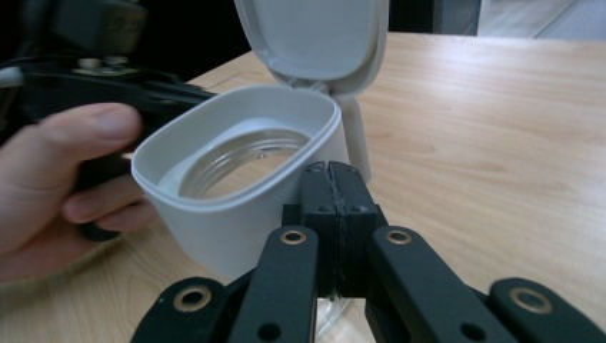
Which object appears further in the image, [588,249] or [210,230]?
[588,249]

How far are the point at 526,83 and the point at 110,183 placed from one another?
35.9cm

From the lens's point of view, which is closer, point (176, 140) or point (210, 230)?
point (210, 230)

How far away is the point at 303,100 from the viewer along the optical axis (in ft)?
0.567

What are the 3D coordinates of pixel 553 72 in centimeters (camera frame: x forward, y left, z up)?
(29.7, -24.2, 9.5)

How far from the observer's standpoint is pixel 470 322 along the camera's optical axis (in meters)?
0.048

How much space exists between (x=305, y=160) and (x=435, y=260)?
0.193ft

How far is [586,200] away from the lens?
18.1 cm

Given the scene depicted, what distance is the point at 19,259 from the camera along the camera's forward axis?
186mm

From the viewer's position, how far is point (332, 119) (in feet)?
0.435

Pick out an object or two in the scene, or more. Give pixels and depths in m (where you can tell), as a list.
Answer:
- white collar (236, 207): 0.095 m
- narrow white strap (356, 135)

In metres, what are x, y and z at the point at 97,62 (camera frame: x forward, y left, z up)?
(0.184, 0.122, 0.065)

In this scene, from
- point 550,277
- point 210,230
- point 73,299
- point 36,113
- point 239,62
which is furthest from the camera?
point 239,62

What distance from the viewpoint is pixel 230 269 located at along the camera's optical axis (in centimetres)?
12.5

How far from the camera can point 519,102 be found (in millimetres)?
271

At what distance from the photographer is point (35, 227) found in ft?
0.582

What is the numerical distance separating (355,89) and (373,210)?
10.3 cm

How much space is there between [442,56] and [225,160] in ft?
1.055
